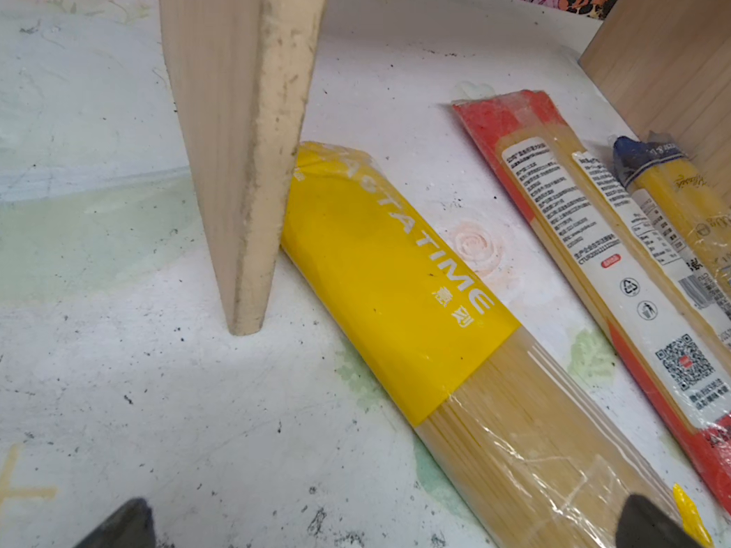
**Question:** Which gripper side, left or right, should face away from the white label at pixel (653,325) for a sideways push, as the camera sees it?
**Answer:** left

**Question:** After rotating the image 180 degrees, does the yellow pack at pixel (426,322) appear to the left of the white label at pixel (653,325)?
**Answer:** no

